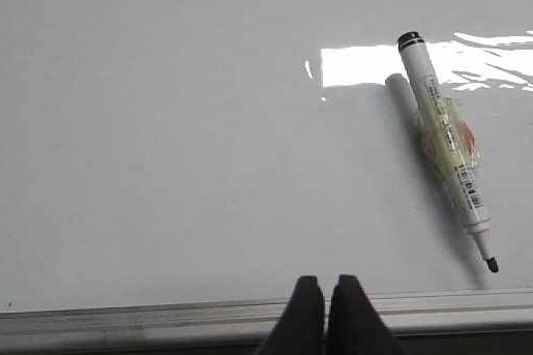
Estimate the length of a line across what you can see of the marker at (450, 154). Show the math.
Real size ≈ 13.6 cm
Edges: (407, 32), (492, 271)
Apparent size = sqrt((492 - 407)^2 + (271 - 32)^2) = 254 px
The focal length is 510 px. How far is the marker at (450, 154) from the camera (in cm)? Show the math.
Distance from the camera = focal length * real size / apparent size = 510 * 13.6 / 254 = 27.3 cm
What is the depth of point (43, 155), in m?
0.285
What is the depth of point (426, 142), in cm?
28.4
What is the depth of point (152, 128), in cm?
29.3
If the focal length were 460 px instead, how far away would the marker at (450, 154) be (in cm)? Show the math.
Distance from the camera = focal length * real size / apparent size = 460 * 13.6 / 254 = 24.6 cm
